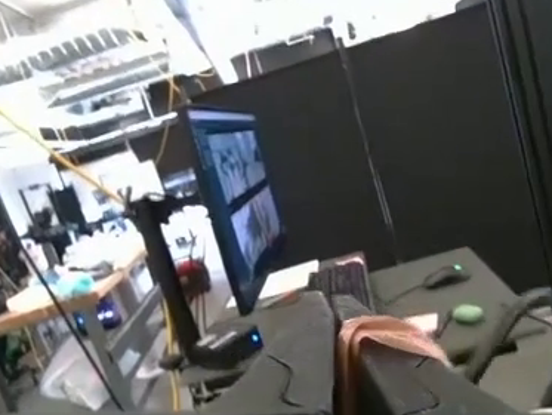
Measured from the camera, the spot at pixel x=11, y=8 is 420.6 cm away.
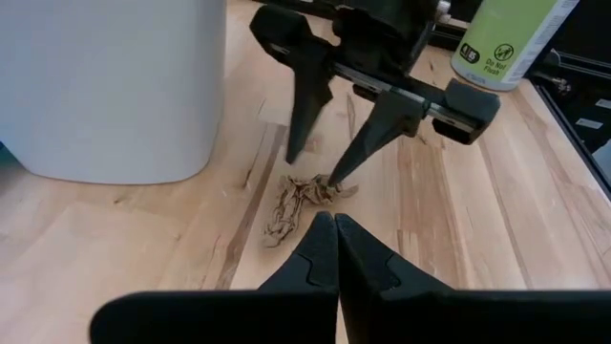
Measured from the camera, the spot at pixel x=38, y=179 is 23.0 cm away.
